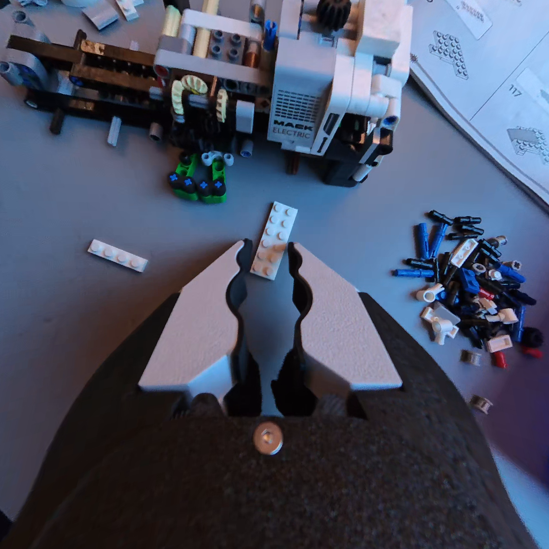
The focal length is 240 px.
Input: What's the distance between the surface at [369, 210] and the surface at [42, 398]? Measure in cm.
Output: 22.4 cm
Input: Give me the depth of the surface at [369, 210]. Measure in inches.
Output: Close to 6.5 in.
